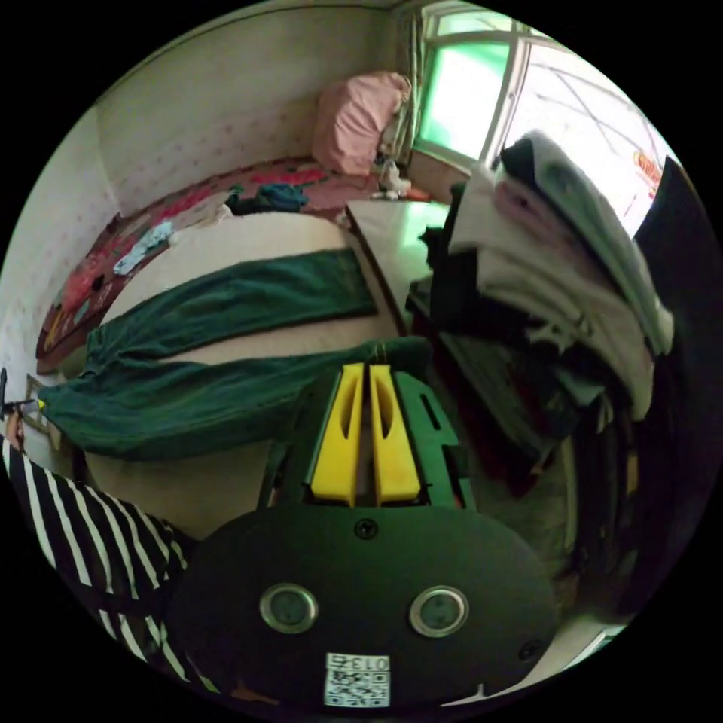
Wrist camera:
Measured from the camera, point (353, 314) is 44 centimeters away.
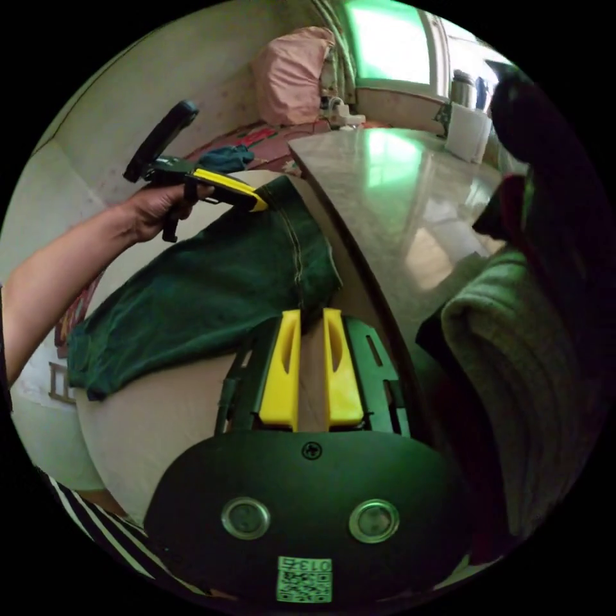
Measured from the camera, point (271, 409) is 6 centimeters away.
